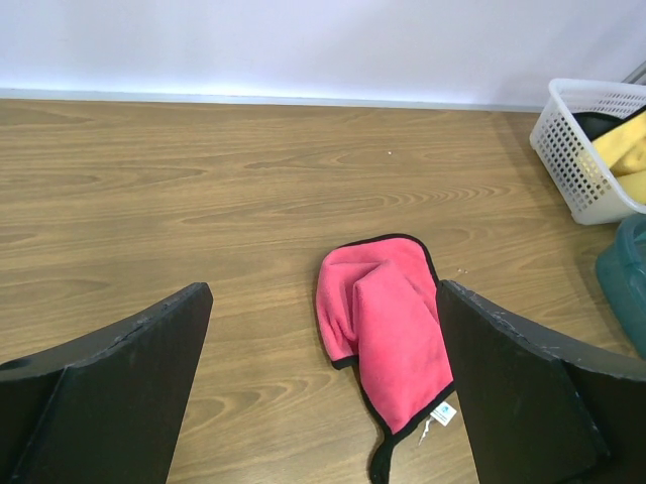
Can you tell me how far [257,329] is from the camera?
0.426 metres

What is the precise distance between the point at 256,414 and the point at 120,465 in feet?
1.070

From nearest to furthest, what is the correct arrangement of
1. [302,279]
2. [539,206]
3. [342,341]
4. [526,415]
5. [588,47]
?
[526,415] < [342,341] < [302,279] < [539,206] < [588,47]

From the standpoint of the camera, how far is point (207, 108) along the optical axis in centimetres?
55.7

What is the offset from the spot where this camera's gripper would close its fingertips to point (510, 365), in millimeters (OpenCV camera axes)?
(45, 12, -58)

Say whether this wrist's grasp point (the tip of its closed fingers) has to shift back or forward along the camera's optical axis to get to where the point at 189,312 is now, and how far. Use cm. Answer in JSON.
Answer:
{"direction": "back", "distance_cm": 2.3}

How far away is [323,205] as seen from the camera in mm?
530

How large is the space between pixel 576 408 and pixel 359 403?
14.94 inches

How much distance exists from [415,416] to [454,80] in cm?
55.8

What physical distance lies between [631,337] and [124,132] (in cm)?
74.7

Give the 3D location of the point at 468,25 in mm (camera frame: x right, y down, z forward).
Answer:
(217, -322, 591)

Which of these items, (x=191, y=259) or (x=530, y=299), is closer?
(x=191, y=259)

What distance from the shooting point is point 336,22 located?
0.533 meters

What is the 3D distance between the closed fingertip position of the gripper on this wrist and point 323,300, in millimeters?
296

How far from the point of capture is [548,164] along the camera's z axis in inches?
26.76

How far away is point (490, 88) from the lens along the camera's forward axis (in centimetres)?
72.6

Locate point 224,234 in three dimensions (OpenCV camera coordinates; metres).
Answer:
(-0.121, -0.006, 0.470)

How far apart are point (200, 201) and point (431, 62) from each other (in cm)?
43.3

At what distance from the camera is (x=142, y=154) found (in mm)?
493

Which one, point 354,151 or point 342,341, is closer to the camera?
point 342,341

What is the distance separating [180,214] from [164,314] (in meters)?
0.384

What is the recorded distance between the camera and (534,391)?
0.080 metres

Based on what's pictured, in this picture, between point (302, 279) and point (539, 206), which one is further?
point (539, 206)

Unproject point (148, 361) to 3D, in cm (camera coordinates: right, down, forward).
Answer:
(-4.4, 3.1, 9.8)

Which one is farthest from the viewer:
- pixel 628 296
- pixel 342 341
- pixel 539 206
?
pixel 539 206

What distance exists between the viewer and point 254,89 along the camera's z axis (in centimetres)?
59.5

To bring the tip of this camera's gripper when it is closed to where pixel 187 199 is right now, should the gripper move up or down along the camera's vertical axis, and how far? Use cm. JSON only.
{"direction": "up", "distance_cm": 6.7}
